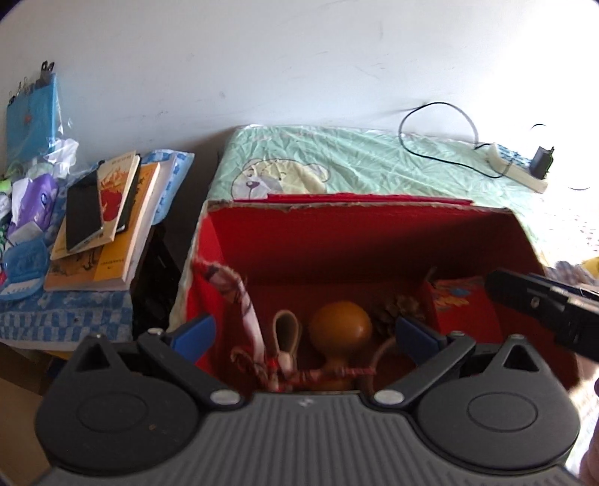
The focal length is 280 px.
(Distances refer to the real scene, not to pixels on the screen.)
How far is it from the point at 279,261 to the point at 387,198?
121 mm

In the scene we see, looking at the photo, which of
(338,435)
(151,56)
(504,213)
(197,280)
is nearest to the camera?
(338,435)

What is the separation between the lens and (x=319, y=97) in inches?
19.59

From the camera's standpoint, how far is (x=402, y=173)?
1.512ft

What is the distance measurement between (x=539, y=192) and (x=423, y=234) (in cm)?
48.9

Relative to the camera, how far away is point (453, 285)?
27.5 centimetres

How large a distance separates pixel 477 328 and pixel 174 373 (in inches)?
11.07

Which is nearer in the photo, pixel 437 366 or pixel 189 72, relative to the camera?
pixel 437 366

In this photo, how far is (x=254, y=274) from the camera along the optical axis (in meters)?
0.293

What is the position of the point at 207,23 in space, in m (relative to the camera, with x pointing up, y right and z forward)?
(0.406, -0.183, 0.356)

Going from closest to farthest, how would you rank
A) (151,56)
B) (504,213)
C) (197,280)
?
(197,280) → (504,213) → (151,56)

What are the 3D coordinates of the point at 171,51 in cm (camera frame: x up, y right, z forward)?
(37.9, -26.3, 38.6)

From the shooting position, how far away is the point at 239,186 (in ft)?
1.367

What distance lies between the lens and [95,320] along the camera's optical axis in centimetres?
27.8

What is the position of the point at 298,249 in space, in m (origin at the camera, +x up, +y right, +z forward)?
(-0.001, -0.010, 0.260)

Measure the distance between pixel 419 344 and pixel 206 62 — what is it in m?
0.559

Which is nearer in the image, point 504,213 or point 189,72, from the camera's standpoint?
point 504,213

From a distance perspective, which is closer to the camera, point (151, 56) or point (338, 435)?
point (338, 435)

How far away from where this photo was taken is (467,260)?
290 mm

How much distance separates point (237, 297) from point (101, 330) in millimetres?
249

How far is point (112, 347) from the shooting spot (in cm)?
7.1

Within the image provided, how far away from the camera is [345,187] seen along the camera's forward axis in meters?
0.427

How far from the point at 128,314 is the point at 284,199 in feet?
0.834
